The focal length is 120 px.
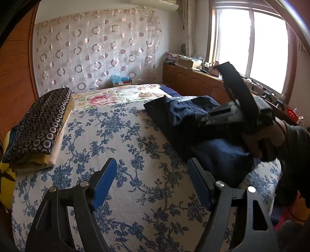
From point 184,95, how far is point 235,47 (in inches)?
48.28

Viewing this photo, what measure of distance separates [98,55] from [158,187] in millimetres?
2035

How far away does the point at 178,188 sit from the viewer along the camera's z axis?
163mm

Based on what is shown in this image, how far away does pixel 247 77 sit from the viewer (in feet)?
3.901

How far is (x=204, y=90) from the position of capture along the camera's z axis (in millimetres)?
1465

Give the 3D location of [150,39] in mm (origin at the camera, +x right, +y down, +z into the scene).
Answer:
(-29, -1584, 1644)

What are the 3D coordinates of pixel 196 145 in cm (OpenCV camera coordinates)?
(8.0, 2.7, 20.3)

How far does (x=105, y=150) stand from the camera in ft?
0.710

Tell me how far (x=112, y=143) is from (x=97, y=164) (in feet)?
0.191

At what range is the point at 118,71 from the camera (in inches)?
70.71

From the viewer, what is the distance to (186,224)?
11.7 cm

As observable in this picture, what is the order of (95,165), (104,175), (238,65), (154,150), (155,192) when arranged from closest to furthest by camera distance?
(104,175) → (155,192) → (95,165) → (154,150) → (238,65)

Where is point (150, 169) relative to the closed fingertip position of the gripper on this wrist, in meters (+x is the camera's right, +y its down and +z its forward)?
(-0.002, 0.030, 0.060)

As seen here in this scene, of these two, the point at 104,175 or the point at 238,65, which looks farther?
the point at 238,65

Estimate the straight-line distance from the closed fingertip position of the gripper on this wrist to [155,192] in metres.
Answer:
0.062

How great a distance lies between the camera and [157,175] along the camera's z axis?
181mm

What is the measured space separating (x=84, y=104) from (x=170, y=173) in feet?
3.430

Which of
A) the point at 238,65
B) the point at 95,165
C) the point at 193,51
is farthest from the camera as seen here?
the point at 193,51

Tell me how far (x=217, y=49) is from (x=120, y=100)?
179.2 cm

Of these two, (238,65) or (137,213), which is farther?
(238,65)

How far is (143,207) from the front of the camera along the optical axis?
137 mm

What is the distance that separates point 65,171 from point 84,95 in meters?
1.232

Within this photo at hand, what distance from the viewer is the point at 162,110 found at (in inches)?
12.22

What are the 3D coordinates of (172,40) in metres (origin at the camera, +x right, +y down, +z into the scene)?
(0.397, -1.722, 1.810)

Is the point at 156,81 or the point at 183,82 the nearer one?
the point at 183,82

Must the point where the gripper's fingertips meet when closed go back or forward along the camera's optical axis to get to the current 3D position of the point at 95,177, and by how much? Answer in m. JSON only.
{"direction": "back", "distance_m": 0.053}

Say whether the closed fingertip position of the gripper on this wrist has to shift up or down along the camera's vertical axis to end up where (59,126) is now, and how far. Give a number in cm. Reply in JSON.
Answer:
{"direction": "up", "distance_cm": 4.2}
